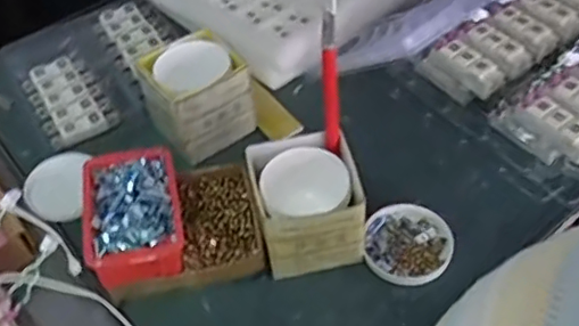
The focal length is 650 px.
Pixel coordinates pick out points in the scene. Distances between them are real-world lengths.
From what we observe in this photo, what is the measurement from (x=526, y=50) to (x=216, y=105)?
1.406ft

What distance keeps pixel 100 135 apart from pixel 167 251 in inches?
12.05

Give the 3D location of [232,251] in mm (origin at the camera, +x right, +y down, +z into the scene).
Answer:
(-64, 99, 730)

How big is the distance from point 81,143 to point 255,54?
277 millimetres

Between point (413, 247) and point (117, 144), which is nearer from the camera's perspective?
point (413, 247)

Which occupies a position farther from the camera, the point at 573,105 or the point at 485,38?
the point at 485,38

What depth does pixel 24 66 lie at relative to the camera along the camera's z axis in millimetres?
1026

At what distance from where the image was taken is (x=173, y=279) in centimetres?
69.2

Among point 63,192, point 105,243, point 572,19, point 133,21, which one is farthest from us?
point 133,21

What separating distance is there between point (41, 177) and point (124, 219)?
213 mm

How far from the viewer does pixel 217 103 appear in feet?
2.691

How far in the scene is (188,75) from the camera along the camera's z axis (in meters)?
0.807

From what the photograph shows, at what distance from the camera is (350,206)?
26.41 inches

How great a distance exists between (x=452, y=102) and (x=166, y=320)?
1.529 ft

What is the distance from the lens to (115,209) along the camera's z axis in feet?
2.306

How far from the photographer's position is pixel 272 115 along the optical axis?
925 millimetres

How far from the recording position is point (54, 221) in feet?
2.656

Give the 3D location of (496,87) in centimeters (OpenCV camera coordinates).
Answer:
(27.0, -9.9, 84.8)

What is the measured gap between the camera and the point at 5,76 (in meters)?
1.006

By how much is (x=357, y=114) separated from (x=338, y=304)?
0.302 meters

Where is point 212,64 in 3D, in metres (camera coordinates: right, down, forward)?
(-0.098, -0.125, 0.824)

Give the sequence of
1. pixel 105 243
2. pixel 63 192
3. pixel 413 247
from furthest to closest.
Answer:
pixel 63 192
pixel 413 247
pixel 105 243

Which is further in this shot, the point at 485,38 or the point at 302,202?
the point at 485,38
